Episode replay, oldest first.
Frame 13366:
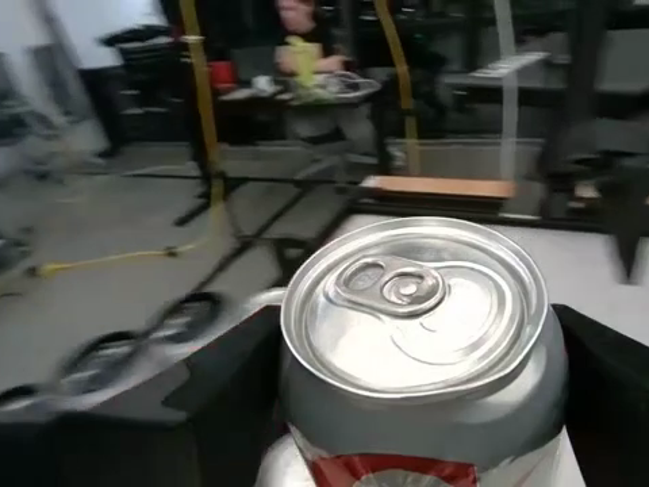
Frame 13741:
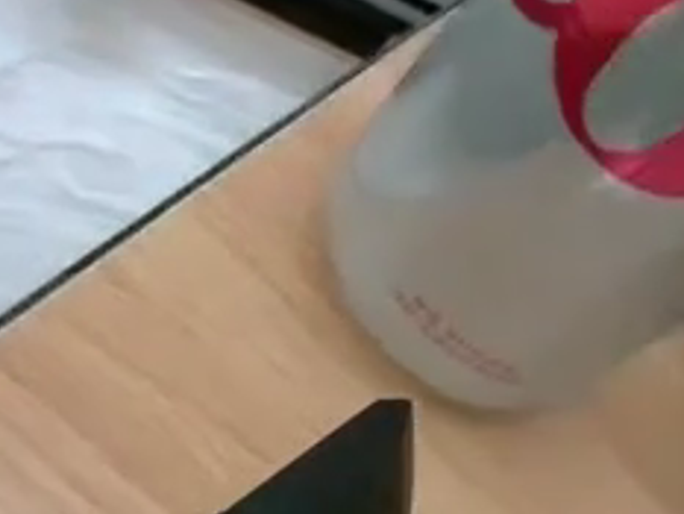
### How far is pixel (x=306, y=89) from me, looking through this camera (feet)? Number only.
0.9

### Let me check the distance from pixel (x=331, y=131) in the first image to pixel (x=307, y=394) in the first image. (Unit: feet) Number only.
9.3

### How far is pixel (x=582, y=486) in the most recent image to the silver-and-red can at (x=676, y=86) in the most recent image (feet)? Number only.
0.3

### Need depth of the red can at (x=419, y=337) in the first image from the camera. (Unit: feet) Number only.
0.3

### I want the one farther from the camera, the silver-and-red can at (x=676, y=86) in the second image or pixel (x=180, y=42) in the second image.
pixel (x=180, y=42) in the second image

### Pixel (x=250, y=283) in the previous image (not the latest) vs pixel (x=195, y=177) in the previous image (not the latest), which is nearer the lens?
pixel (x=250, y=283) in the previous image (not the latest)

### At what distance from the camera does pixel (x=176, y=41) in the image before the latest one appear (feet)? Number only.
7.2

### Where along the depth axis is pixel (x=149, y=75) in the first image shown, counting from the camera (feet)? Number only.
7.8

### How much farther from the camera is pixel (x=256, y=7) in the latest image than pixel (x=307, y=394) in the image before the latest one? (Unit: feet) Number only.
0.6

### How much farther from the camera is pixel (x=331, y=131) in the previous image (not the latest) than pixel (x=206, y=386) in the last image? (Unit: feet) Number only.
8.7

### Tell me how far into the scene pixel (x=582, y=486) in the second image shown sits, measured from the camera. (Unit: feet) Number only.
0.6

